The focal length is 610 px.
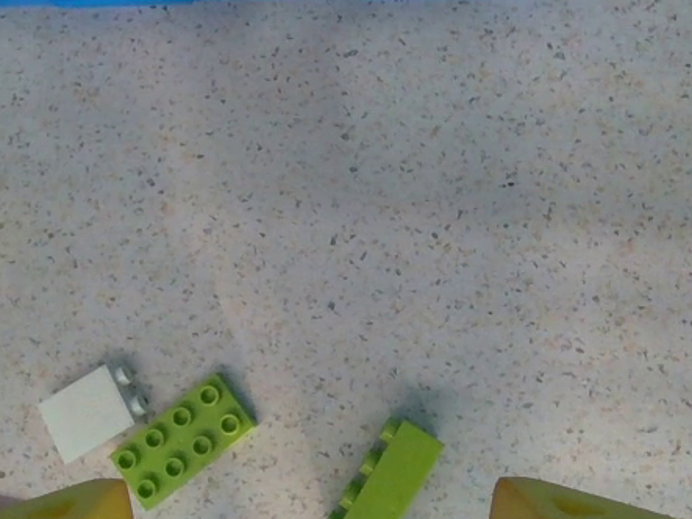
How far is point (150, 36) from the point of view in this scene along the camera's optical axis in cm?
32.2

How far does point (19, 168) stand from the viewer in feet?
1.02

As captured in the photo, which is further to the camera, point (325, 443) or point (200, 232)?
point (200, 232)

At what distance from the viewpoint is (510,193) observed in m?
0.30

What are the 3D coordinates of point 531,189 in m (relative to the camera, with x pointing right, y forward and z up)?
(0.087, 0.296, 0.033)

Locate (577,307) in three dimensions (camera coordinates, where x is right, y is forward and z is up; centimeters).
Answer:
(10.5, 28.5, -2.2)

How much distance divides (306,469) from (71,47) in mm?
253

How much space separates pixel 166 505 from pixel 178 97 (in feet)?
0.67

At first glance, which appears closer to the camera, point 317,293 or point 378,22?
point 317,293

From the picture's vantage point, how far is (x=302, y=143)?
0.31 m

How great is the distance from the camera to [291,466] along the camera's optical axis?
0.908 ft

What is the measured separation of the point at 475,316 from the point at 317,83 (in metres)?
0.14

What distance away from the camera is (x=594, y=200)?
0.29m

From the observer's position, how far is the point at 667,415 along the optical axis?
0.27 m

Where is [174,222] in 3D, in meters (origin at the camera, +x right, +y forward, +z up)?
(-0.086, 0.302, 0.018)

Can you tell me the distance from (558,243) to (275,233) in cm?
13.3

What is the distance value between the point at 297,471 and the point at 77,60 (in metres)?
0.24

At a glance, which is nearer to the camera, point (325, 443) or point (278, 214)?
point (325, 443)

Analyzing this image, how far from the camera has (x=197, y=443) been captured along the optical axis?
0.27 m

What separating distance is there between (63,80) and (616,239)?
0.29 meters

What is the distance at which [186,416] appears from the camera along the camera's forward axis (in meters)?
0.27
